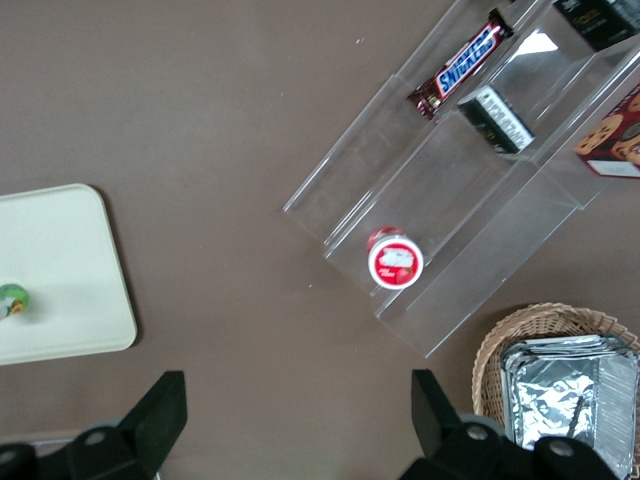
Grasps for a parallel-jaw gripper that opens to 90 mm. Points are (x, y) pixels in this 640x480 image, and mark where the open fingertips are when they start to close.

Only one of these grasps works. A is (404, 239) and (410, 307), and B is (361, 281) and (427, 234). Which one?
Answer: B

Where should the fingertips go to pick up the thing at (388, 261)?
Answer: [[361, 271], [425, 241]]

